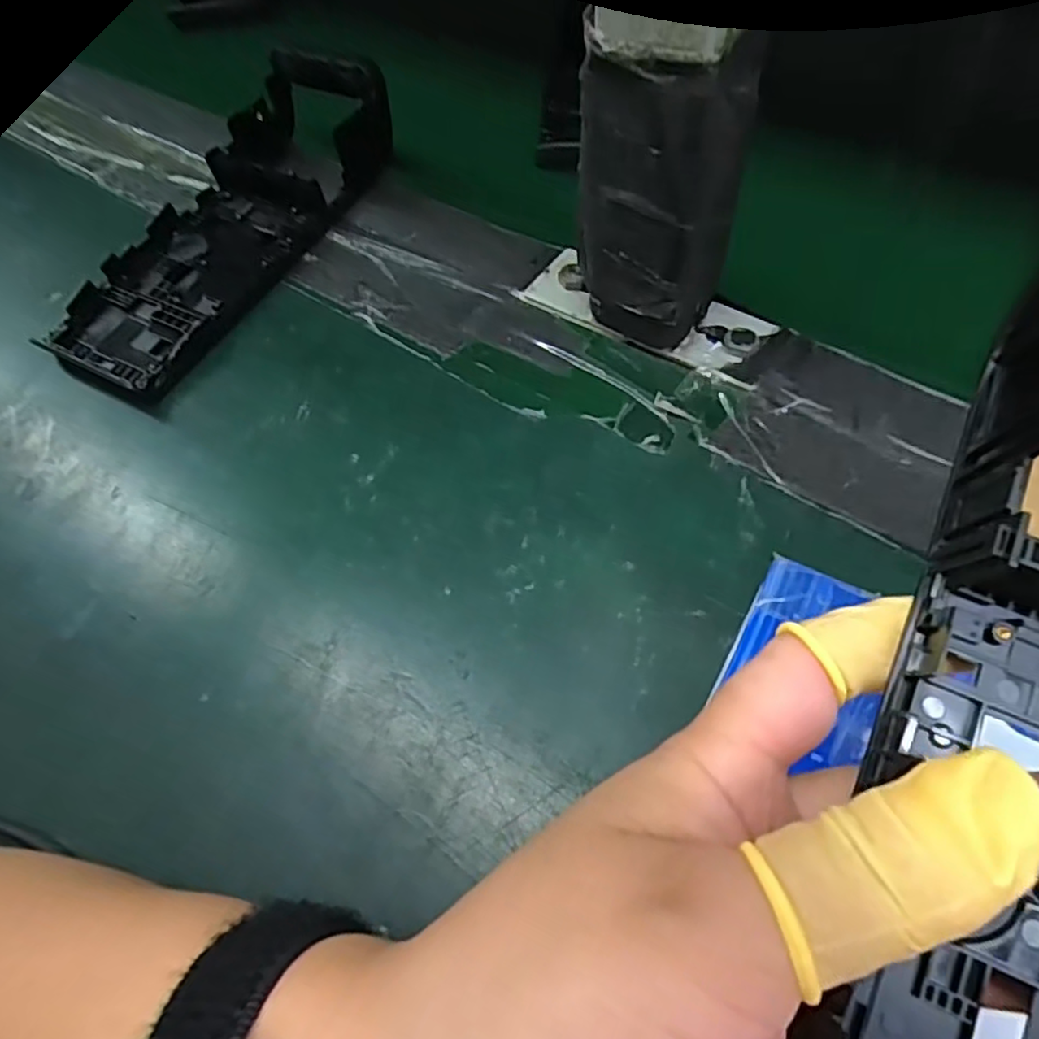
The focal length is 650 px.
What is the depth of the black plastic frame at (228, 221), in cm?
34.6
